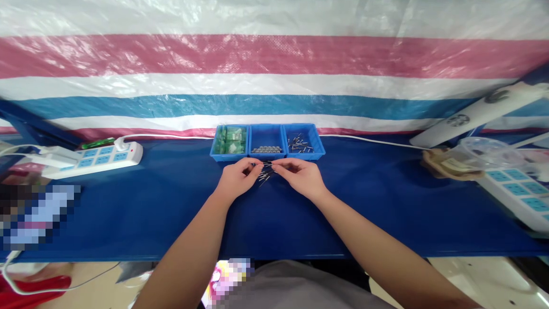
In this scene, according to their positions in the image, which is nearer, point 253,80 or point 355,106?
point 253,80

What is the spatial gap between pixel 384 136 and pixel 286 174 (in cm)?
41.9

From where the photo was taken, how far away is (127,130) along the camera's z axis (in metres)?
0.427

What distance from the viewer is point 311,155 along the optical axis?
409 millimetres

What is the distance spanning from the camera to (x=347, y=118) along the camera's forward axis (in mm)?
468

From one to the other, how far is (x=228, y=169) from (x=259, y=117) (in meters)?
0.230

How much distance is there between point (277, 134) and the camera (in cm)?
47.4

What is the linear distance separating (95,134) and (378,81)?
2.655 ft

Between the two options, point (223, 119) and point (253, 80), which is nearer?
point (253, 80)

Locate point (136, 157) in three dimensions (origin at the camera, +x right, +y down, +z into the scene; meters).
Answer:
(-0.389, 0.011, 0.379)

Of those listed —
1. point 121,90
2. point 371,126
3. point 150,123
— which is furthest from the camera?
point 371,126

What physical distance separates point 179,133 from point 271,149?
11.66 inches

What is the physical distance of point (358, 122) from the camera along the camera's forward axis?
475 millimetres

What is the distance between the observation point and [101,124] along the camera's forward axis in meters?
0.390

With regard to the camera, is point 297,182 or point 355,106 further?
point 355,106

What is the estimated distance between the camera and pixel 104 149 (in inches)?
14.75

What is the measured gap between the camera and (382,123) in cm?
47.5

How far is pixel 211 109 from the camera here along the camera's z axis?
38.7cm

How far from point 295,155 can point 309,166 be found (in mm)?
95

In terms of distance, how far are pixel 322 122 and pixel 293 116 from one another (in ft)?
0.332

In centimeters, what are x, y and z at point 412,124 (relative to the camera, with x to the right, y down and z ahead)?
(39.8, -11.4, 49.1)

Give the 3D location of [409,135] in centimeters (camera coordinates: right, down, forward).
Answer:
(41.7, -7.8, 52.4)

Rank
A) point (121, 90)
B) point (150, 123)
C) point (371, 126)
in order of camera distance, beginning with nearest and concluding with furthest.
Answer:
point (121, 90) < point (150, 123) < point (371, 126)
